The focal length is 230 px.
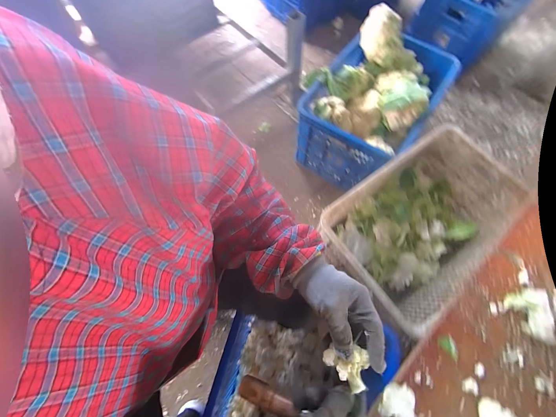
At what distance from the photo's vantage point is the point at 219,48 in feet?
4.240

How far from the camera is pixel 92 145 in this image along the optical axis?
0.498 feet

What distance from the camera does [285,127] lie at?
1.046 m

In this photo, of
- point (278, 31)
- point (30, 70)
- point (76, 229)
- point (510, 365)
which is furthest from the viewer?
point (278, 31)

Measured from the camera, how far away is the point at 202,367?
727 millimetres

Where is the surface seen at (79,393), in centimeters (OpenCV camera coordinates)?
(-16.1, 15.0, 18.9)

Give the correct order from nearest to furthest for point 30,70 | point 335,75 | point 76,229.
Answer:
point 30,70 < point 76,229 < point 335,75

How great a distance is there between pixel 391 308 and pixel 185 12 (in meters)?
1.285

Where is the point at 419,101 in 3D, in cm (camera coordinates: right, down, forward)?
(42.2, -31.9, 69.5)

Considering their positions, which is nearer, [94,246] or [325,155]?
[94,246]

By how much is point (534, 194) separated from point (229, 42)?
1.456m

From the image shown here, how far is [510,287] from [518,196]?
31.6 cm

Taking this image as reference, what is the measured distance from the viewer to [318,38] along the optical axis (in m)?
1.364

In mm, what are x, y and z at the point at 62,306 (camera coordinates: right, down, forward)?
(-166, 76, 180)

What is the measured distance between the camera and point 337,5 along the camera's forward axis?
1.384m

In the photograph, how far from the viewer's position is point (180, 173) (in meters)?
0.184

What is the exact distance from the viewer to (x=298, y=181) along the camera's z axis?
0.957 meters

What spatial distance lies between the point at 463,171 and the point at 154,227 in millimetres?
901

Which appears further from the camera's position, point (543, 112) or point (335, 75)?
point (543, 112)

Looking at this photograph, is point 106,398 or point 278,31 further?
point 278,31

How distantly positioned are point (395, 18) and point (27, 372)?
3.642ft

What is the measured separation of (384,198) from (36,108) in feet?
2.791

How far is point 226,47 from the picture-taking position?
4.229ft
